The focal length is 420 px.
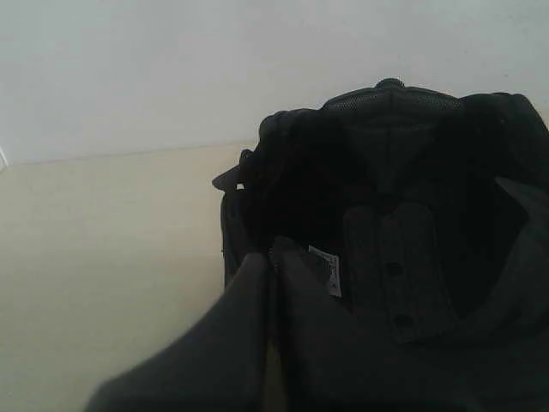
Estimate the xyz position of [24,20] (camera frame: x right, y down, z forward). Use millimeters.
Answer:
(-352, -236, 603)

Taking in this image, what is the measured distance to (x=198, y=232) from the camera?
0.49 metres

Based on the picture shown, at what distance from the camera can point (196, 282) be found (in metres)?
0.42

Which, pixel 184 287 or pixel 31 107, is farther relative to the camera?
pixel 31 107

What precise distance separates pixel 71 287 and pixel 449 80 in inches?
23.39

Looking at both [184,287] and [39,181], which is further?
[39,181]

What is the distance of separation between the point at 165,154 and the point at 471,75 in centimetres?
49.7

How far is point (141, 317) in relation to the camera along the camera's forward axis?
38.3 centimetres

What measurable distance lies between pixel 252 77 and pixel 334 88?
13.1 centimetres

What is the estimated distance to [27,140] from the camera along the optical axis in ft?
2.33

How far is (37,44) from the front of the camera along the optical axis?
0.62 metres

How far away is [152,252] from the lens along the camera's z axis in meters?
0.46

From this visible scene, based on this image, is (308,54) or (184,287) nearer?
(184,287)

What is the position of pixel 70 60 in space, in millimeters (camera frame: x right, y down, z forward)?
(-302, -189, 637)

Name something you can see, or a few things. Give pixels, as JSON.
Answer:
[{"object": "helmet", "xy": [404, 223]}]

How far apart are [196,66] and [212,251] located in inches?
12.46

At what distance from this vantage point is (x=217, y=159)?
26.04 inches

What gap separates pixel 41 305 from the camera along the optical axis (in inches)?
15.94
